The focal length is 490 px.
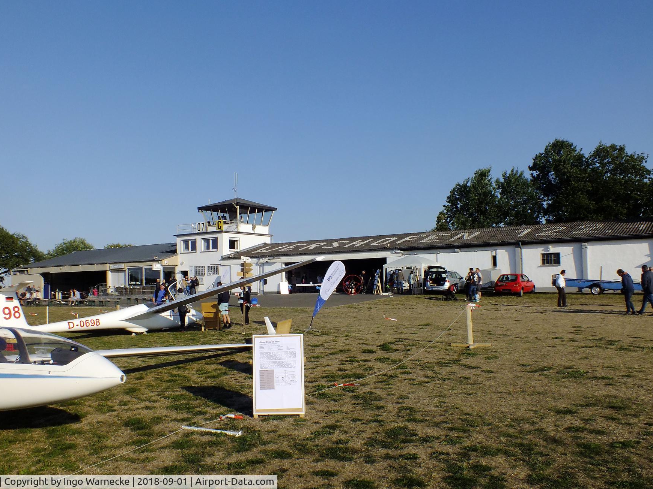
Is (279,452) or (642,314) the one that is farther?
(642,314)

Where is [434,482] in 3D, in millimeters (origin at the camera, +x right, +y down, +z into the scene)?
(926, 2054, 4227)

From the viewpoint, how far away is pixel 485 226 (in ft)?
202

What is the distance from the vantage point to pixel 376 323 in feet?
53.5

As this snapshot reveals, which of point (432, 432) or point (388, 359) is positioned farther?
point (388, 359)

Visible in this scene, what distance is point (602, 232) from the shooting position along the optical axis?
3031 centimetres

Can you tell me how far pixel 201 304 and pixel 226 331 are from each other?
1311 millimetres

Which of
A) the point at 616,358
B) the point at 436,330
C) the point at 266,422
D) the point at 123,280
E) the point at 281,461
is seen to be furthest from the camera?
the point at 123,280

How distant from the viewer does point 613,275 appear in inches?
1129

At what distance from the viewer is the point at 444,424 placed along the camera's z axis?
578 cm

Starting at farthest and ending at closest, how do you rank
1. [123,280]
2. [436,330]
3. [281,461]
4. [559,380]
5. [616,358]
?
1. [123,280]
2. [436,330]
3. [616,358]
4. [559,380]
5. [281,461]

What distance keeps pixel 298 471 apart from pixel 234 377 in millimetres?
4402

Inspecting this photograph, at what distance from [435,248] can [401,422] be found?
29.4 metres

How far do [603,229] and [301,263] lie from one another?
28.6 meters

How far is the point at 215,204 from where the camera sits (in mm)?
47198

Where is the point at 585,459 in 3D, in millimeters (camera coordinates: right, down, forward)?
(2448, 2033, 4631)

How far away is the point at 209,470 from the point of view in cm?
459

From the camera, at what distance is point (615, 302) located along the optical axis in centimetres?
2215

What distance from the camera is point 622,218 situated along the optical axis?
163 feet

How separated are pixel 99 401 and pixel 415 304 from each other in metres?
18.2

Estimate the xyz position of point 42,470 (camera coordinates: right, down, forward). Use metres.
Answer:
(-2.74, 2.19, 4.76)

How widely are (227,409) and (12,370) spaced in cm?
261

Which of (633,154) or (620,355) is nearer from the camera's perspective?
(620,355)
